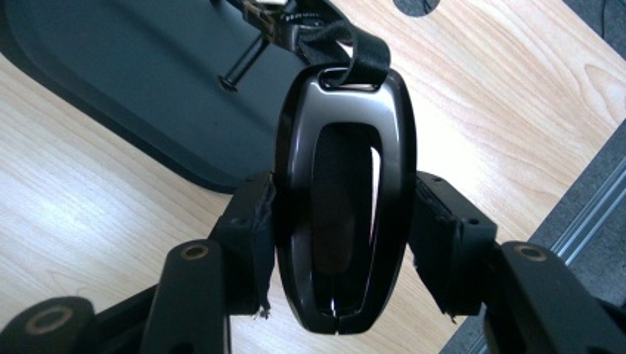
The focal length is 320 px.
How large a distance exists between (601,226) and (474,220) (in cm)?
144.0

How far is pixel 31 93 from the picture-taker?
277 mm

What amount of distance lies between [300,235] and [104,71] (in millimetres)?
280

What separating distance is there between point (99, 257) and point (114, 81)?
0.530 feet

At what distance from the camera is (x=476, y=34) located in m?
0.30

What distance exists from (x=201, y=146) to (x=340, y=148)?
23.1 centimetres

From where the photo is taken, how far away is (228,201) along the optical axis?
0.985ft

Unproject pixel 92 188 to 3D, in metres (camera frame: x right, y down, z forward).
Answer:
(-0.200, 0.010, 0.289)

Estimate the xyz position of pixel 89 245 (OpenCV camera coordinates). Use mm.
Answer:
(-206, 64, 295)

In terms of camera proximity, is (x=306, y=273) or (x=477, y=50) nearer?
(x=306, y=273)

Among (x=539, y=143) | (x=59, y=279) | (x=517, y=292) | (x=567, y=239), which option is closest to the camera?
(x=517, y=292)

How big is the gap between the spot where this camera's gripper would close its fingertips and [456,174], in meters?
0.24

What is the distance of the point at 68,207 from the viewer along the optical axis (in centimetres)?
28.9

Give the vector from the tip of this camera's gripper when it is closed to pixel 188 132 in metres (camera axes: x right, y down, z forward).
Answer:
(-0.121, -0.047, 0.178)

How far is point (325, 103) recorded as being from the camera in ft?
0.28

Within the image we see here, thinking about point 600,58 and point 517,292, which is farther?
point 600,58

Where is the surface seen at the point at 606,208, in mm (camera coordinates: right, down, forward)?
(1023, 112, 1111)

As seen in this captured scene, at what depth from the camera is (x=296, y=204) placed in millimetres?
91

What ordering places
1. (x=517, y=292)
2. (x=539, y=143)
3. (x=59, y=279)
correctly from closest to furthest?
1. (x=517, y=292)
2. (x=59, y=279)
3. (x=539, y=143)

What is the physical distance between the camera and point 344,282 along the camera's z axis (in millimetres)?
98

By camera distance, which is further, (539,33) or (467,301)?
(539,33)

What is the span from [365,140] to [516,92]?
0.972ft

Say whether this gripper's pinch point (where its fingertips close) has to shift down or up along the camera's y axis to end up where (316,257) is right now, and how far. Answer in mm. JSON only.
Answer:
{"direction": "down", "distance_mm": 18}

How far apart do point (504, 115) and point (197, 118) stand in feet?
0.96

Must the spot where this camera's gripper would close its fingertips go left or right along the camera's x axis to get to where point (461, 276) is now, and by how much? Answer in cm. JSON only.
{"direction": "right", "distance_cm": 2.5}

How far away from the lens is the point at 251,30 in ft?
0.94

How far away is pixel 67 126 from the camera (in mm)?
282
